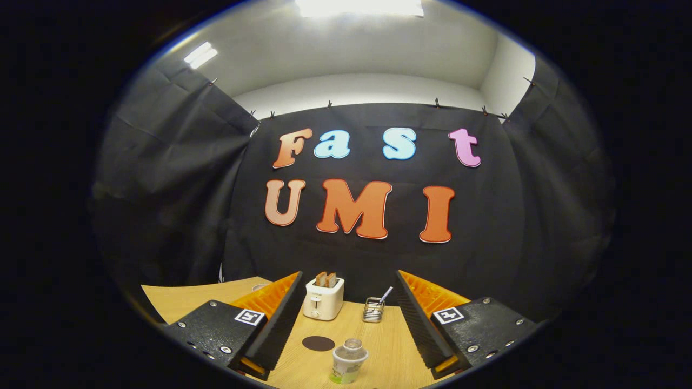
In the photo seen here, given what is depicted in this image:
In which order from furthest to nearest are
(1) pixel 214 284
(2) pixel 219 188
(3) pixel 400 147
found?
(2) pixel 219 188 > (3) pixel 400 147 > (1) pixel 214 284

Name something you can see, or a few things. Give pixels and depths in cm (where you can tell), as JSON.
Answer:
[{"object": "dark round coaster", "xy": [318, 343]}, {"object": "small clear bottle", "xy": [348, 361]}, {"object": "wooden table", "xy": [390, 346]}, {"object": "white toaster", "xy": [323, 298], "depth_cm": 52.9}, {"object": "small wire basket", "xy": [373, 310]}]

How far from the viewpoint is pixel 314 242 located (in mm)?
882

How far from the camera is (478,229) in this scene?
0.677 metres

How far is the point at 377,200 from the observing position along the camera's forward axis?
0.836m

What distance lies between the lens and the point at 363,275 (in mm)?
768

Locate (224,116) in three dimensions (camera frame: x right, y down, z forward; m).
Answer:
(-1.055, -0.814, 1.032)

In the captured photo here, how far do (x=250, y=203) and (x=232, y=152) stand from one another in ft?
1.828

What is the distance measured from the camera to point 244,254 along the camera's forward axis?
101.0 cm

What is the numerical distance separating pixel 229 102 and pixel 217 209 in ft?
3.474

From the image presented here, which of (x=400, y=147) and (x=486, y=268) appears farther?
(x=400, y=147)

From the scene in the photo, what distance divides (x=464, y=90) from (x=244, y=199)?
119.22 inches

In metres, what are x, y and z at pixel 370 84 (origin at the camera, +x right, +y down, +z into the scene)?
(0.271, -1.831, 1.900)

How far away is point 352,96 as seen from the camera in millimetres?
1857

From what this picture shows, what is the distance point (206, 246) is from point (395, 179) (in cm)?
134.9

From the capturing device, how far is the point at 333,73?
80.86 inches

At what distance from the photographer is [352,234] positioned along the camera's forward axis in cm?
83.6

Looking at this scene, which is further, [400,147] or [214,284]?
[400,147]
